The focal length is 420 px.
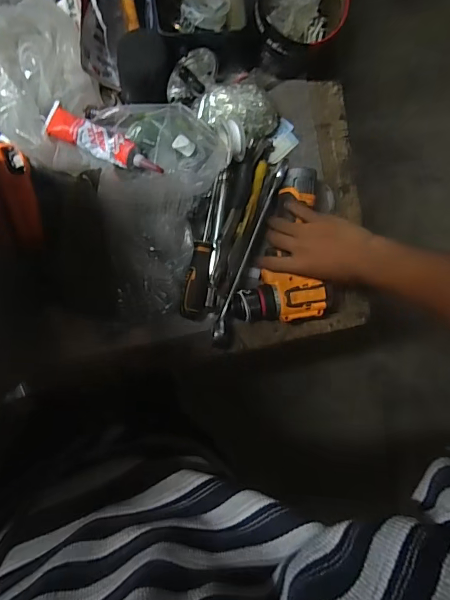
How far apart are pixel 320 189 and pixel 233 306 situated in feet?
0.75

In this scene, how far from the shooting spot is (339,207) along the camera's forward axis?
66.1cm

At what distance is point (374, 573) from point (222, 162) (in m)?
0.47

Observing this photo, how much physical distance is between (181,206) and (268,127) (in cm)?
18.2

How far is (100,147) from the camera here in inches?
21.36

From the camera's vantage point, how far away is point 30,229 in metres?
0.55

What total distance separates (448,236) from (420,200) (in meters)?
0.17

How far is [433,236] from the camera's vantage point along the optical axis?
5.392 feet

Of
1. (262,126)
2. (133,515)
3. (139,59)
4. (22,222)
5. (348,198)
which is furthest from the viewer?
(348,198)

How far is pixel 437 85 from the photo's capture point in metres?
1.68

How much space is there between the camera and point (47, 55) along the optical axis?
513 mm

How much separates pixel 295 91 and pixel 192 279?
1.091 ft

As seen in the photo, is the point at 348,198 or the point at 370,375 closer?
the point at 348,198

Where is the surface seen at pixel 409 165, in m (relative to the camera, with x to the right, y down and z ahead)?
(0.667, -0.493, 1.597)

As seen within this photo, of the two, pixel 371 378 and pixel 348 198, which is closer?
pixel 348 198

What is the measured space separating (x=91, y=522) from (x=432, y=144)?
1.80 metres

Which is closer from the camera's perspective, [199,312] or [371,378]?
[199,312]

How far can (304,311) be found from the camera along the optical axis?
1.955 feet

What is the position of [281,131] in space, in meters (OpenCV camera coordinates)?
(0.081, -0.251, 0.631)

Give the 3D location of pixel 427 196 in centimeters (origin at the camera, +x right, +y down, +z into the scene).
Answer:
(73.4, -37.9, 160.5)

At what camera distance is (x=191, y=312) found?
573 mm

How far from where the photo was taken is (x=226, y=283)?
1.957 ft

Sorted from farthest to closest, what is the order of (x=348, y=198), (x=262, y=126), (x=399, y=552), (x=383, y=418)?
(x=383, y=418)
(x=348, y=198)
(x=262, y=126)
(x=399, y=552)
